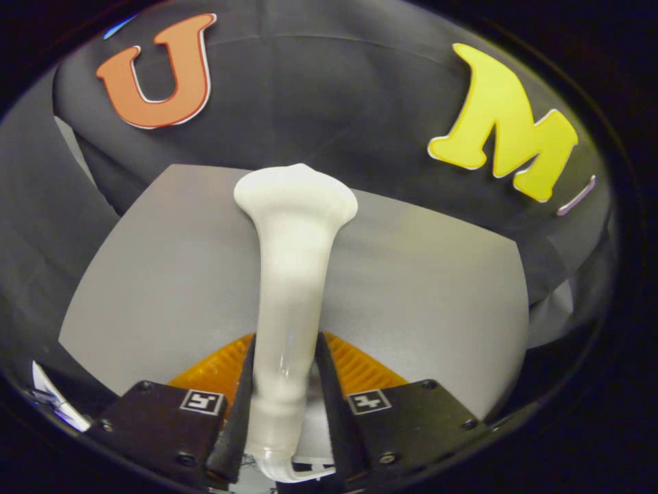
For the black cloth wall at (326,96) and the surface at (369,350), which is farther from the camera?
[A] the surface at (369,350)
[B] the black cloth wall at (326,96)
-> [B]
Farther one, the surface at (123,284) or the surface at (347,123)?
[A] the surface at (123,284)
[B] the surface at (347,123)
-> [B]
The surface at (164,177) is how far from the camera?
[A] 0.06 m
[B] 0.30 m
[C] 0.10 m
[D] 0.18 m
-> [D]
the surface at (447,184) further from lens than the surface at (123,281)
[A] No
[B] Yes
-> [B]
Give me the depth of the surface at (411,364).
[A] 0.12 m
[B] 0.07 m
[C] 0.21 m
-> [A]
